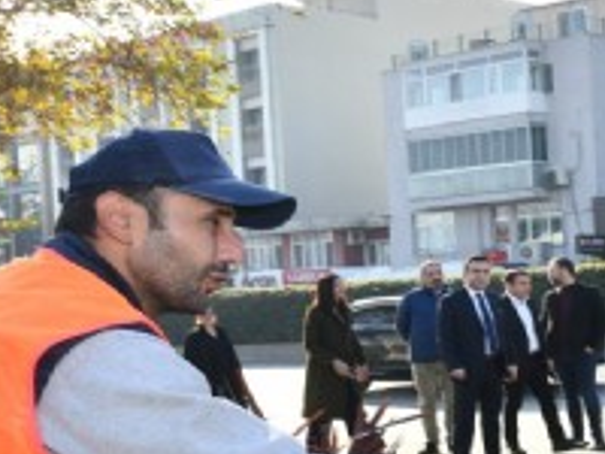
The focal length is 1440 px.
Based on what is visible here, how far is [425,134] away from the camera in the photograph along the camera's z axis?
5739cm

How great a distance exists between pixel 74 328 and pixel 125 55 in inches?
530

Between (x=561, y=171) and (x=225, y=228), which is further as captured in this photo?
(x=561, y=171)

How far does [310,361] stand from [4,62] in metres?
4.78

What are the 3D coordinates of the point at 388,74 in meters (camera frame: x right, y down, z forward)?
(3.55, -6.22, 59.17)

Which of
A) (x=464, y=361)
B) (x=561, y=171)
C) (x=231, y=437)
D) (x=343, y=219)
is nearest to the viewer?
(x=231, y=437)

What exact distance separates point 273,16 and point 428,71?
349 inches

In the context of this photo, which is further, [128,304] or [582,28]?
[582,28]

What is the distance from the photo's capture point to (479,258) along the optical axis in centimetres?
1306

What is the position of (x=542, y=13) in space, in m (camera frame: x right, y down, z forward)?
(9.75, -8.63, 58.32)

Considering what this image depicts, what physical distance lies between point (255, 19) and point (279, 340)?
27332 millimetres

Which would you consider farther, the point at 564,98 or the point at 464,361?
the point at 564,98

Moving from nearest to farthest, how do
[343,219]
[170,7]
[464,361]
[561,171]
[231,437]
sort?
[231,437]
[464,361]
[170,7]
[561,171]
[343,219]

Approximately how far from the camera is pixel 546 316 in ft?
46.3

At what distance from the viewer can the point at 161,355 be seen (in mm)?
2199

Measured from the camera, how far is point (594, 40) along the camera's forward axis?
178 ft

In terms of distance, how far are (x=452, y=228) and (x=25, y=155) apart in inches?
1244

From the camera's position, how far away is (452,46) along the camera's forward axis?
66.0 metres

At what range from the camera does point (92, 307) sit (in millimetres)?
2209

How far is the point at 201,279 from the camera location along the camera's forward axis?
8.21 feet

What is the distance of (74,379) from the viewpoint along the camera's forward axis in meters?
2.13

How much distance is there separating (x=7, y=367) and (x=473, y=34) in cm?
7224

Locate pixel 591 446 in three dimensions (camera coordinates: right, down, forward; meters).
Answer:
(2.90, 2.20, 14.25)
